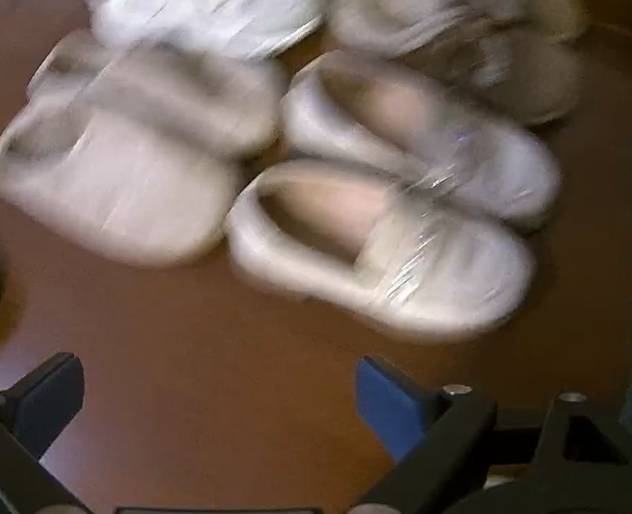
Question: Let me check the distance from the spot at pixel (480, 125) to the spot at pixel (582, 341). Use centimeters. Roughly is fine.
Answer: 19 centimeters

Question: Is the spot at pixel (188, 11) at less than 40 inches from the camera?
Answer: yes

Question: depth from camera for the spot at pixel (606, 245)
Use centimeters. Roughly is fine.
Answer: 42 centimeters

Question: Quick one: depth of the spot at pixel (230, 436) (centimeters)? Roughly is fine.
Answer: 40 centimeters

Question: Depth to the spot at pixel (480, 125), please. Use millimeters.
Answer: 386 millimeters

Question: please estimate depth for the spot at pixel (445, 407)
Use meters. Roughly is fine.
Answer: 0.10 meters

